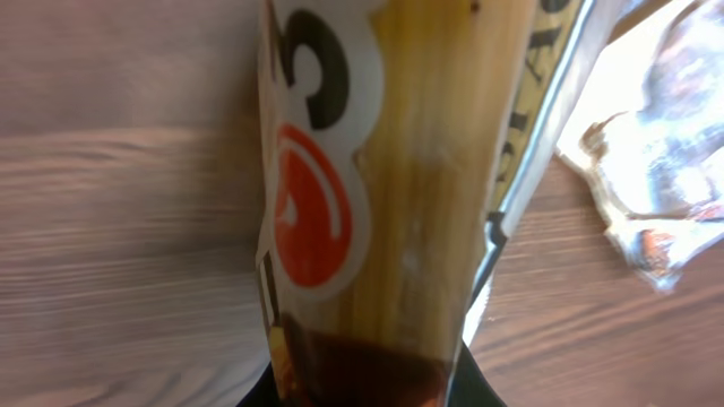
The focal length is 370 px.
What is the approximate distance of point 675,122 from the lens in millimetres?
250

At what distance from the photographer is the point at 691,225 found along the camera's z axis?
28.7 centimetres

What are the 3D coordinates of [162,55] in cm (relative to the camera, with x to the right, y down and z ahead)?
(-12.1, -8.9, 21.8)

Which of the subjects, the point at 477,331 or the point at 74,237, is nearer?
the point at 74,237

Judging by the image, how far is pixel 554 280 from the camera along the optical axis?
0.929ft

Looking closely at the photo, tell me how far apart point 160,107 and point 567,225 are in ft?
0.959

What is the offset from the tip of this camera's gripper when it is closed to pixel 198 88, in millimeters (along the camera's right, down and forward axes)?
(-100, -105, 128)

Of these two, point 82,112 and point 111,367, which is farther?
point 111,367

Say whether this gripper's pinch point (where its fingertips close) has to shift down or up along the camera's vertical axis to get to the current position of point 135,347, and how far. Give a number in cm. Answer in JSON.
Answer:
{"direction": "down", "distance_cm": 6.4}

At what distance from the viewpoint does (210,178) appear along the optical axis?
23.4 cm

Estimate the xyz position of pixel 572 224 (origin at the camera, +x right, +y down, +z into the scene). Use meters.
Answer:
(0.158, 0.015, 0.276)

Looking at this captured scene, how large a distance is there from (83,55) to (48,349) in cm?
19.0

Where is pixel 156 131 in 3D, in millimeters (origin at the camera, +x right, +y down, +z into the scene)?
(-128, -45, 225)

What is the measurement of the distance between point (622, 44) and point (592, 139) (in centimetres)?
6.2

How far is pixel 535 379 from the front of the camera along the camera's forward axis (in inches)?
11.73

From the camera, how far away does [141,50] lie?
21.5cm

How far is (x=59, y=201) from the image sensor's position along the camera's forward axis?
22.4 centimetres

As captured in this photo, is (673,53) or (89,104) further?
(673,53)

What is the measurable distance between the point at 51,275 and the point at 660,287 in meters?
0.448

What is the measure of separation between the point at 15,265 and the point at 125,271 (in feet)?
0.208

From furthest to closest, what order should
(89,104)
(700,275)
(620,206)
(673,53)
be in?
1. (700,275)
2. (620,206)
3. (673,53)
4. (89,104)

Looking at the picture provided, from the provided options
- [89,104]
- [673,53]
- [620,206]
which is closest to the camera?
[89,104]

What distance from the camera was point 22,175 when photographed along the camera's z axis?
0.718 feet

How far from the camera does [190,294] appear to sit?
24.6cm

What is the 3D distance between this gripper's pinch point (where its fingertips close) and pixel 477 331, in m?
0.217

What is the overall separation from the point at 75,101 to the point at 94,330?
0.148 meters

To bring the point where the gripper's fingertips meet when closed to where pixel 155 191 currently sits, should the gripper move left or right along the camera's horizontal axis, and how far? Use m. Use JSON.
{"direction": "left", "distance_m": 0.131}
